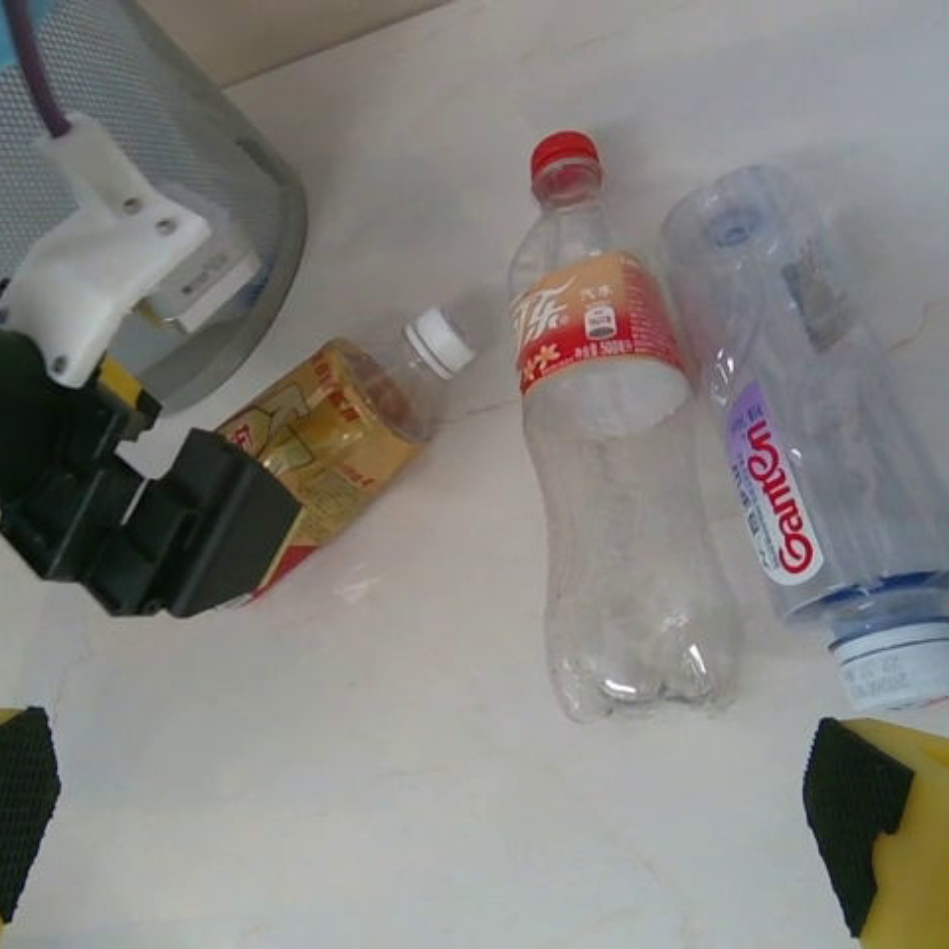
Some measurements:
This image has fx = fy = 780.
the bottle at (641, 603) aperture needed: 6.0 cm
